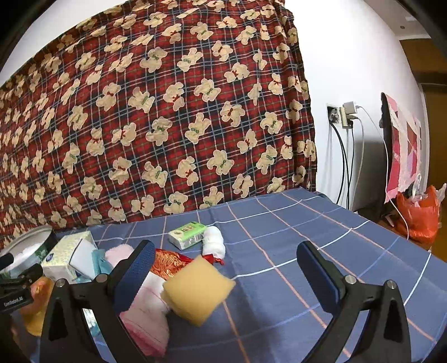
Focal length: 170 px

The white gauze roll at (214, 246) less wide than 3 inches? yes
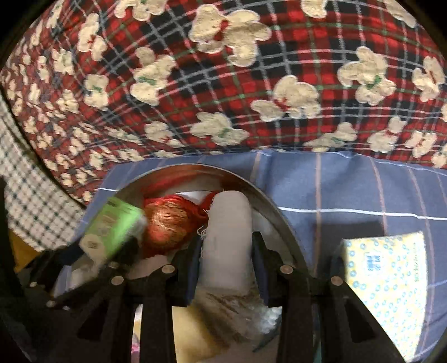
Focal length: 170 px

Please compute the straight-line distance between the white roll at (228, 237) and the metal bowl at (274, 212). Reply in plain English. Straight-line distance, the white roll at (228, 237) to the metal bowl at (274, 212): 1.6 inches.
